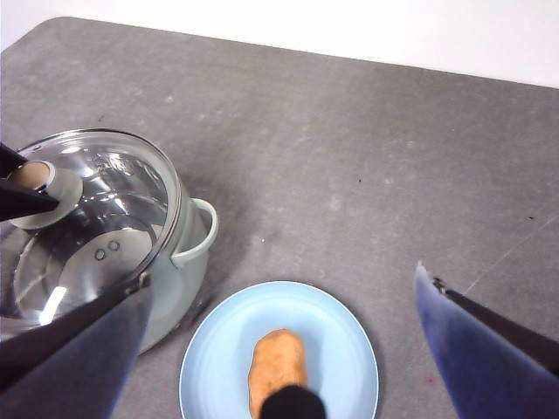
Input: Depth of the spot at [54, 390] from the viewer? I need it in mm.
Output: Approximately 81mm.
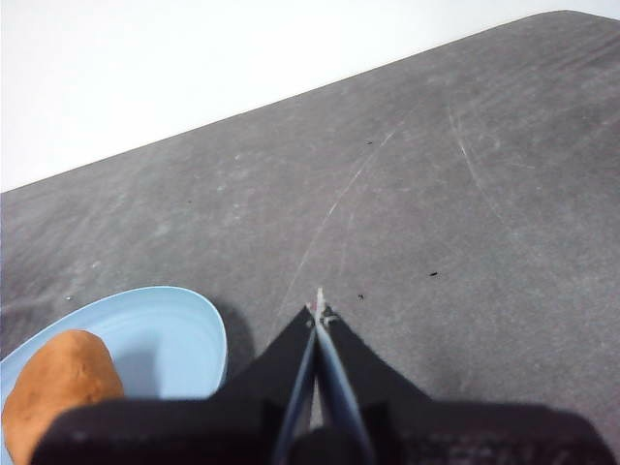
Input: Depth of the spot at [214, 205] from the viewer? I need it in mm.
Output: Approximately 495mm.
